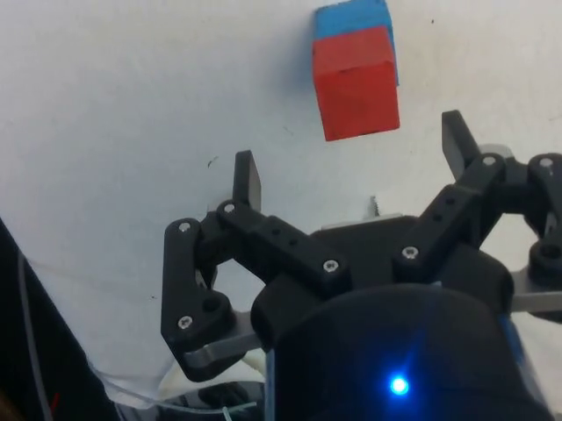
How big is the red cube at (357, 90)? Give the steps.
True size ~ 6.6 cm
Endpoints: (347, 33), (365, 133)
Apparent size = sqrt((365 - 347)**2 + (133 - 33)**2) = 102 px
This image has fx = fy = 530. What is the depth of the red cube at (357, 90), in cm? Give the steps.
Depth = focal length * true size / apparent size = 530 * 6.6 / 102 = 34.3 cm
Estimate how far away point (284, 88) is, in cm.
43.8
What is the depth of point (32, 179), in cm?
51.1
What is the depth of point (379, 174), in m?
0.493
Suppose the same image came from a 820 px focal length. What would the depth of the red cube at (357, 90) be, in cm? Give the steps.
Depth = focal length * true size / apparent size = 820 * 6.6 / 102 = 53.1 cm
